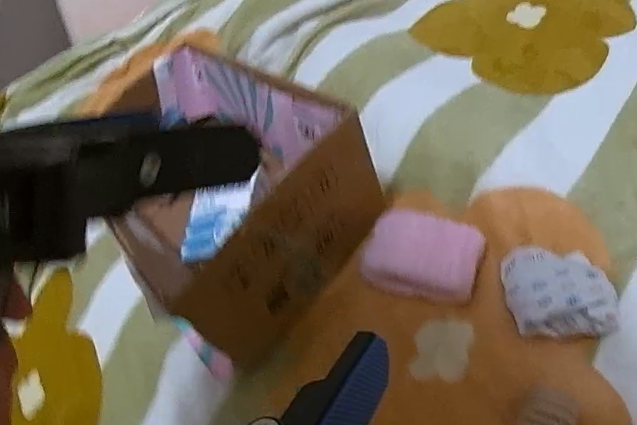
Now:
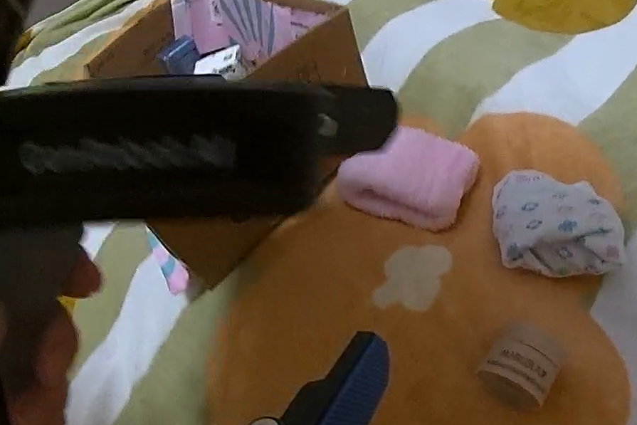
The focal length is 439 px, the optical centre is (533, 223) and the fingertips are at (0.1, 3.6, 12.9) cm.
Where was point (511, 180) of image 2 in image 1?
[518, 259]
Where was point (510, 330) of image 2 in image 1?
[533, 390]
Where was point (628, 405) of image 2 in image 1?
out of view
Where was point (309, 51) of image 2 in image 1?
[325, 155]
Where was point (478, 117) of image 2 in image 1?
[477, 194]
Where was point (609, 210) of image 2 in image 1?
[603, 279]
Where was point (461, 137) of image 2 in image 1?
[464, 216]
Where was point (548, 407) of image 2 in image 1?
out of view
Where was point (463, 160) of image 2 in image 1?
[473, 240]
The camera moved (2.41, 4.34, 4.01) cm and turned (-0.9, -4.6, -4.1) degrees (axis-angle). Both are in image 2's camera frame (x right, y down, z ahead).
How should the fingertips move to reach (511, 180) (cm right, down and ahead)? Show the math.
In image 1: (518, 259)
Lens distortion: small
With the camera's turn undone = (518, 259) rotated by (0.9, 4.6, 4.1) degrees = (551, 252)
Parallax in y = 252 - 180 = 72 px
Pixels from centre = 252 - 223 = 29 px
Depth = (focal length * move down - pixels from centre * move ahead) / parallax = (439 * 4.34 - 29 * 4.01) / 72 = (1905.26 - 116.29) / 72 = 1788.97 / 72 = 24.8 cm
Right of the camera = (x - centre x) * depth / focal length = (511 - 533) * 24.8 / 439 = -1.2 cm
Down from the camera = (y - centre y) * depth / focal length = (180 - 223) * 24.8 / 439 = -2.4 cm
Offset = (right, down, depth) - fingertips = (-1.2, -2.4, 24.8) - (0.1, 3.6, 12.9) = (-1.3, -6.0, 11.9) cm
If I closed now, would that point be between the fingertips? no
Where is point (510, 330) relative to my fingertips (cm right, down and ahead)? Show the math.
In image 1: (533, 390)
Lens distortion: too large to triangulate
Depth ~ 19.3 cm
Right of the camera = (x - centre x) * depth / focal length = (510 - 533) * 19.3 / 439 = -1.0 cm
Down from the camera = (y - centre y) * depth / focal length = (330 - 223) * 19.3 / 439 = 4.7 cm
Offset = (right, down, depth) - fingertips = (-1.0, 4.7, 19.3) - (0.1, 3.6, 12.9) = (-1.1, 1.1, 6.4) cm
If I closed now, would that point be between the fingertips? no
